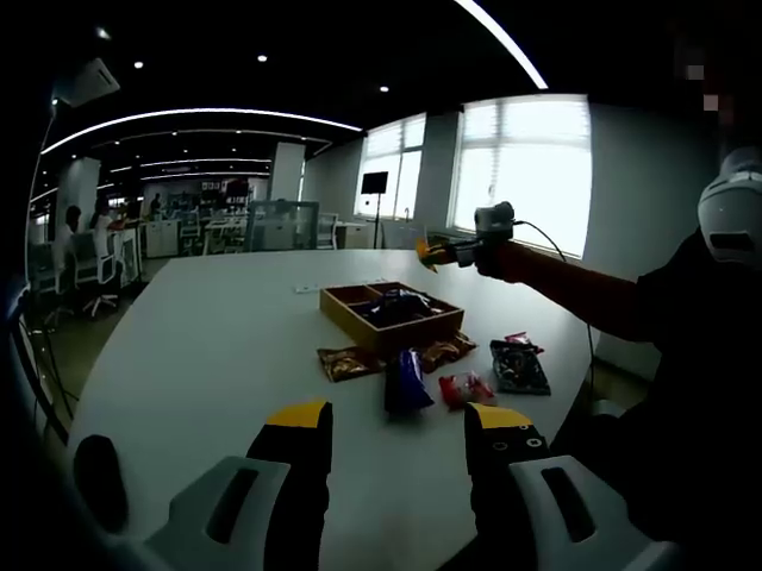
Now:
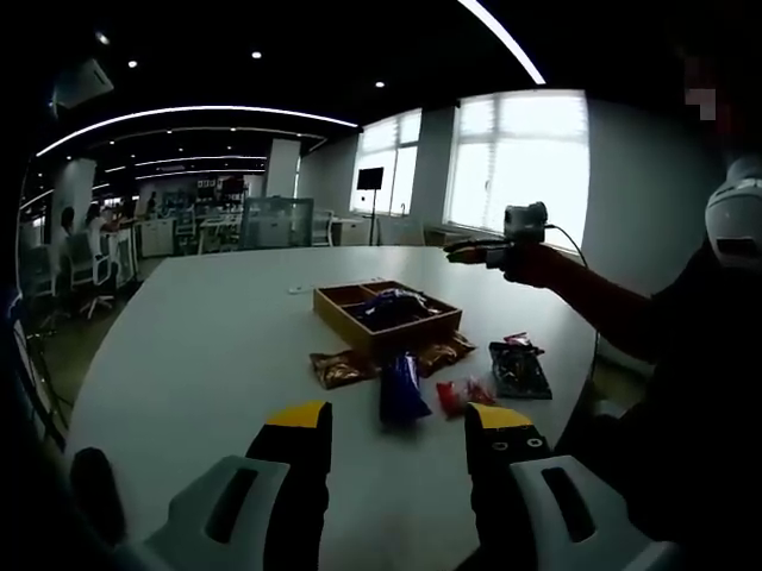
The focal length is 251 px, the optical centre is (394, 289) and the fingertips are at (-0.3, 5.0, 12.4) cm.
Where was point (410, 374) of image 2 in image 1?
[414, 368]
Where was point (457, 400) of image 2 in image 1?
[459, 393]
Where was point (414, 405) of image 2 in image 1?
[418, 396]
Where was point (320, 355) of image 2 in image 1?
[327, 350]
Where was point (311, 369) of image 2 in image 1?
[318, 363]
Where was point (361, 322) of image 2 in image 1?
[367, 320]
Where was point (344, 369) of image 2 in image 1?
[351, 363]
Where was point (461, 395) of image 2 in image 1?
[462, 389]
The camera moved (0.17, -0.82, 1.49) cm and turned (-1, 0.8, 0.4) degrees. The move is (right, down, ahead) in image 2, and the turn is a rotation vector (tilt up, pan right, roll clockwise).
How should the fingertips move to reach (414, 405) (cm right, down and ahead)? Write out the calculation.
Same point in image 1: (418, 396)
Lens distortion: too large to triangulate
Depth ~ 22.4 cm
Right of the camera ~ 1.9 cm
Down from the camera ~ 11.2 cm
Offset = (right, down, depth) - fingertips = (1.9, 11.2, 22.4) - (-0.3, 5.0, 12.4) = (2.2, 6.2, 10.0) cm
Between the fingers? no
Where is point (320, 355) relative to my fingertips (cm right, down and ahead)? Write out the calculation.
Same point in image 1: (327, 350)
Lens distortion: small
With the camera's turn undone = (327, 350) rotated by (1, -0.8, -0.4) degrees = (324, 346)
Disparity in y = 346 - 355 = -9 px, too small to triangulate
Depth ~ 31.7 cm
Right of the camera ~ -9.9 cm
Down from the camera ~ 8.7 cm
Offset = (right, down, depth) - fingertips = (-9.9, 8.7, 31.7) - (-0.3, 5.0, 12.4) = (-9.6, 3.7, 19.3) cm
Between the fingers? no
